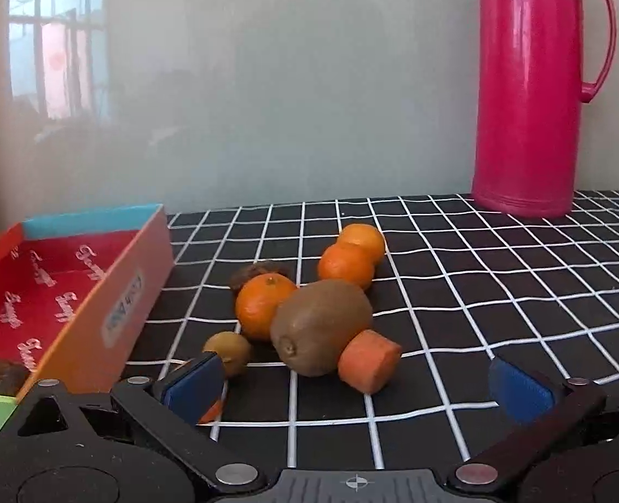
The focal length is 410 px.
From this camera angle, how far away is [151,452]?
0.065 m

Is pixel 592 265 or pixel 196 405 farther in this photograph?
pixel 592 265

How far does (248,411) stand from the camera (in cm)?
20.1

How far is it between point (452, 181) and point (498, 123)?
0.127 m

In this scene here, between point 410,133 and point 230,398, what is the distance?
41.7cm

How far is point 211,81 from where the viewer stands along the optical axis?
1.584ft

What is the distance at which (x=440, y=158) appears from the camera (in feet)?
1.707

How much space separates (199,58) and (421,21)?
0.286 meters

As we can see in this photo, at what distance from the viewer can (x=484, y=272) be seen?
31.6 cm

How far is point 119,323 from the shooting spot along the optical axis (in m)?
0.231

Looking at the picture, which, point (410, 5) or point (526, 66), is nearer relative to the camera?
point (526, 66)

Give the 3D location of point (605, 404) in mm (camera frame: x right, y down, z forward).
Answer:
(69, 37, 73)

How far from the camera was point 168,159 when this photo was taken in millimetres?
521

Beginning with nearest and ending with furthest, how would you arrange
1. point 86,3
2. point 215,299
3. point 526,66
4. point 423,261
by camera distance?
1. point 215,299
2. point 423,261
3. point 526,66
4. point 86,3

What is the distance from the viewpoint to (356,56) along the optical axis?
470 mm

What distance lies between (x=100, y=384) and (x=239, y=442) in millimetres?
85

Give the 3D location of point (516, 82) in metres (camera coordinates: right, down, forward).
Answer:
(0.225, -0.190, 0.385)

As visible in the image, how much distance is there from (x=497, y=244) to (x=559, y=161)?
150 mm

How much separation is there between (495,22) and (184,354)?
0.451 m

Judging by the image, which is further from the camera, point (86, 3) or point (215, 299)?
point (86, 3)

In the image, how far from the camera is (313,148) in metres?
0.518

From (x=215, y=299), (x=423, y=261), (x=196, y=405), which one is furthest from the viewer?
(x=423, y=261)

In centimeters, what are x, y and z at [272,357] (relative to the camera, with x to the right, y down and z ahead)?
(-2.3, 6.4, 24.1)
